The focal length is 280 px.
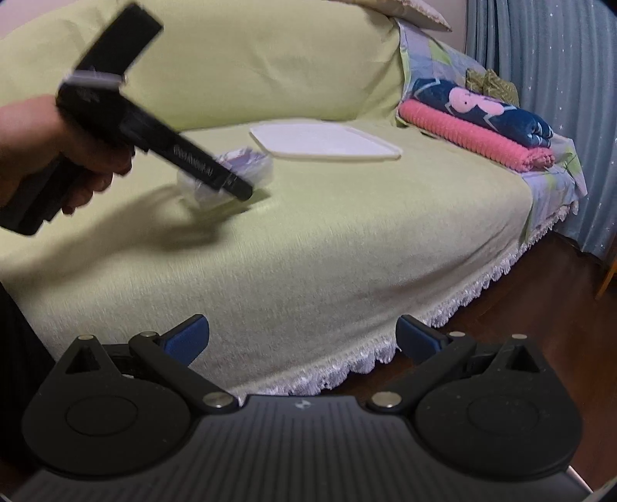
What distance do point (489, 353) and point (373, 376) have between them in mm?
570

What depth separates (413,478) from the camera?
3.3 cm

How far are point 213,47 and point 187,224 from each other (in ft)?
2.009

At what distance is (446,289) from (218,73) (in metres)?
0.749

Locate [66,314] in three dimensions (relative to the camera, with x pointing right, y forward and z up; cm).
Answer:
(-20.2, 18.0, -5.8)

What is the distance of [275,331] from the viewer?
11.75 inches

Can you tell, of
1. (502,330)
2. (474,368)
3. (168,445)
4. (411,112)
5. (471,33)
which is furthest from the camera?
(471,33)

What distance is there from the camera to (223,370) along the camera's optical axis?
0.945 ft

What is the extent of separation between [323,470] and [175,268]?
8.59 inches

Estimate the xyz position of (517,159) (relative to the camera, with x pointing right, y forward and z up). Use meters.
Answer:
(0.608, 0.610, 0.248)

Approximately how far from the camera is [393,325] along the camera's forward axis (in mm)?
458

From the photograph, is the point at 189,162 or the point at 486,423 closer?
the point at 486,423

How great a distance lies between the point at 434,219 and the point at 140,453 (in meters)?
0.388

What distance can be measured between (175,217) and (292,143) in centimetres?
25.3

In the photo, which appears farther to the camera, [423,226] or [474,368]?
[423,226]

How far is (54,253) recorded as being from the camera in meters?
0.215

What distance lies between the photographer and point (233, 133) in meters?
0.596

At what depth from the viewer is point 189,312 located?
231 mm

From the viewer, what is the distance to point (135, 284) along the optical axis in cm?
20.9

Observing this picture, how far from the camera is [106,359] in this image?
6.5 centimetres

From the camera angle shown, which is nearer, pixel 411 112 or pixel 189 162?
pixel 189 162

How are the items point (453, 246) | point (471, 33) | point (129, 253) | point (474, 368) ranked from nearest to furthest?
1. point (474, 368)
2. point (129, 253)
3. point (453, 246)
4. point (471, 33)

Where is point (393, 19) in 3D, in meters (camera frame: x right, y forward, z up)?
(0.342, 0.772, 0.846)
